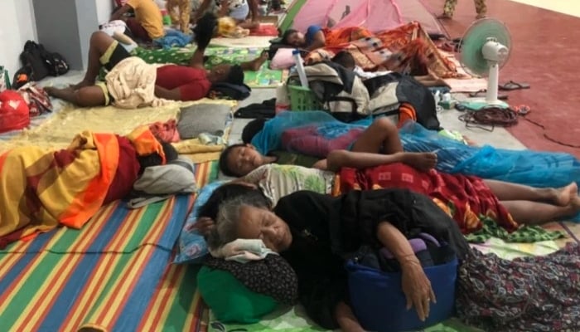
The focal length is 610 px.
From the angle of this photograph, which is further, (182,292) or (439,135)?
(439,135)

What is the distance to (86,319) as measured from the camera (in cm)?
201

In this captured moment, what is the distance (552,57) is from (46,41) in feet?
14.4

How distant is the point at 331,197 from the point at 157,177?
982 millimetres

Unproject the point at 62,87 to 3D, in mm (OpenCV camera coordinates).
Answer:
(-1723, -593, 4602)

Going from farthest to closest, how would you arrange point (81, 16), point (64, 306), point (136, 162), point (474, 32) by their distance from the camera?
point (81, 16), point (474, 32), point (136, 162), point (64, 306)

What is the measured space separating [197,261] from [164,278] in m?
0.14

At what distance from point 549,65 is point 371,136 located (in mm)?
3250

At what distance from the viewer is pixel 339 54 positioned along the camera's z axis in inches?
164

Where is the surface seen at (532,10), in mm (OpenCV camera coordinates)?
(3131, -2007, 7848)

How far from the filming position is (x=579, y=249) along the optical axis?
2.11 meters

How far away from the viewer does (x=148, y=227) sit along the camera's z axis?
8.44ft

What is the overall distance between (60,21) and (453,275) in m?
4.29

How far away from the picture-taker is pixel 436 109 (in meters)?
3.61

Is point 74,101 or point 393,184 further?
point 74,101

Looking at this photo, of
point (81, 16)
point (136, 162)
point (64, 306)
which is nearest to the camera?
point (64, 306)

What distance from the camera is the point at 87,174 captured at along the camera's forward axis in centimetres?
263

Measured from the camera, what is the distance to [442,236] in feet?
6.37

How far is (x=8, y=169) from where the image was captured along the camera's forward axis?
2.53 meters

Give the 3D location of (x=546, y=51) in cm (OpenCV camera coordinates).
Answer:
(238, -107, 564)

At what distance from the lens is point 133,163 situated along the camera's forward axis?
109 inches

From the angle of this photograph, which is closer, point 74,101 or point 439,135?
point 439,135

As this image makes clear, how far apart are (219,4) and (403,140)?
4620mm
